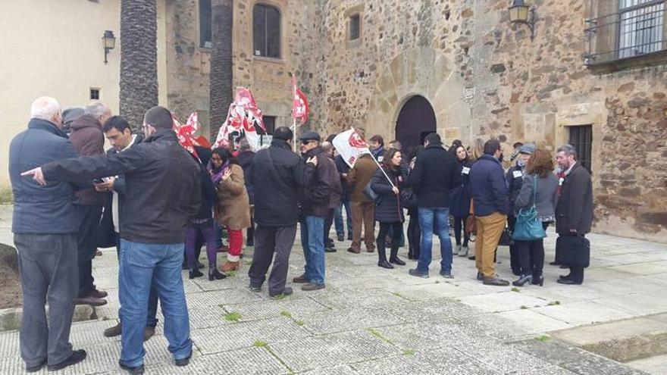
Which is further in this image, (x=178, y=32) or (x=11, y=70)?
(x=178, y=32)

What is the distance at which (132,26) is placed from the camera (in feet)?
33.7

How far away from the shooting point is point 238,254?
6.75 m

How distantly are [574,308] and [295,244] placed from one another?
477cm

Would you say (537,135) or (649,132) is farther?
(537,135)

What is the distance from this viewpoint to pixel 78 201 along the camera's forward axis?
3842 mm

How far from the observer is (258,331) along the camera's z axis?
4.58m

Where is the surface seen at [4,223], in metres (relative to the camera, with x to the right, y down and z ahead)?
(-6.95, 0.75, 11.27)

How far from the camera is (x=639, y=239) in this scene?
31.6 feet

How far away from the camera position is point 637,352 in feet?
14.9

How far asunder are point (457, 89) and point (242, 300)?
9.26 metres

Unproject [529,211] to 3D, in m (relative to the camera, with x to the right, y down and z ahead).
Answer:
(2.33, 0.29, 6.36)

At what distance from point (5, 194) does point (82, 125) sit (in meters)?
11.2

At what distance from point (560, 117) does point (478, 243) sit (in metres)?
5.49

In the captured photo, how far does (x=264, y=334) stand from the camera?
4.50 m

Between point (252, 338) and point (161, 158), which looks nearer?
point (161, 158)

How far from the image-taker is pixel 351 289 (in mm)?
6086

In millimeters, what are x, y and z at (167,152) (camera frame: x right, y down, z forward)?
(-1165, -245, 3758)

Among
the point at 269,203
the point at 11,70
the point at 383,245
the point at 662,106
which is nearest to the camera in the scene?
the point at 269,203

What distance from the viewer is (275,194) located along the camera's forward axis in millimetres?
5578

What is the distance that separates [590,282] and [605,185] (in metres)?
4.10

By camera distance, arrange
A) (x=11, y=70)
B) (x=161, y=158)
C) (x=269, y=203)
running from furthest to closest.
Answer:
(x=11, y=70)
(x=269, y=203)
(x=161, y=158)

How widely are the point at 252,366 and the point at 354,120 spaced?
45.0ft
